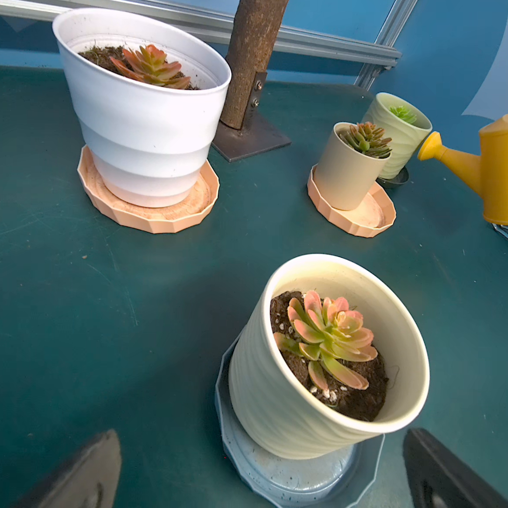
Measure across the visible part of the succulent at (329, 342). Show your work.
Actual span ~ 4.3 cm
Edge pixels: (308, 363), (360, 313)
Apparent span = sqrt((360 - 308)**2 + (363 - 313)**2) = 72 px
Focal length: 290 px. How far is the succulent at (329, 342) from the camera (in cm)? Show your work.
Distance from the camera = focal length * actual span / apparent span = 290 * 4.3 / 72 = 17.3 cm
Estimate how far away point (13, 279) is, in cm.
21.4
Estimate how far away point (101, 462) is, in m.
0.075
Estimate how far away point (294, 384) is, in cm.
13.5
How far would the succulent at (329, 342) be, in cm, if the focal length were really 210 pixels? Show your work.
Distance from the camera = focal length * actual span / apparent span = 210 * 4.3 / 72 = 12.5 cm
